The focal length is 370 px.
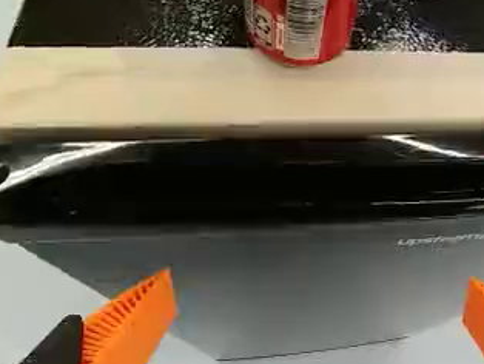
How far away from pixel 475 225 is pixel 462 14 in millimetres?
138

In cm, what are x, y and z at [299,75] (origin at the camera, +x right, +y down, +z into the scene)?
(3.1, -5.4, 19.4)

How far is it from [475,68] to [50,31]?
0.233 meters

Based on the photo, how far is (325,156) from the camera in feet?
0.586

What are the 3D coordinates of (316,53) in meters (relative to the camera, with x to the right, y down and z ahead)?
(0.040, -0.068, 0.198)

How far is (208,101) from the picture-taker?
0.189 m

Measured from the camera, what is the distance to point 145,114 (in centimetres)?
18.7

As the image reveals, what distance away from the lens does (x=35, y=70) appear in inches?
8.09

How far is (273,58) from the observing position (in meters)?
0.206

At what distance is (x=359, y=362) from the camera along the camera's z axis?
81.0 cm

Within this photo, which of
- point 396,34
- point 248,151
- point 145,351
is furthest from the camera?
point 396,34

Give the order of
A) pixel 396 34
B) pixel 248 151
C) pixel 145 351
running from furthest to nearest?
pixel 396 34 > pixel 248 151 > pixel 145 351

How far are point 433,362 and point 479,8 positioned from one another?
0.878 meters

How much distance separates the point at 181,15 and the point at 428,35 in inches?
5.70

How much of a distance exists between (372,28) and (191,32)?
0.103 m

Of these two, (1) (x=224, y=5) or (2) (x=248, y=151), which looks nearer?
(2) (x=248, y=151)

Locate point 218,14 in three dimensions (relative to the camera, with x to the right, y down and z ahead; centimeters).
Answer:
(-1.2, -9.6, 22.7)

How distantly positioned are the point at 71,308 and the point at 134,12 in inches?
32.62

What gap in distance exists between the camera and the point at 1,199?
0.181 m

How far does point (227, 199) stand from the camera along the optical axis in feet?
0.594

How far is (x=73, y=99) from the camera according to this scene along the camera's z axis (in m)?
0.194
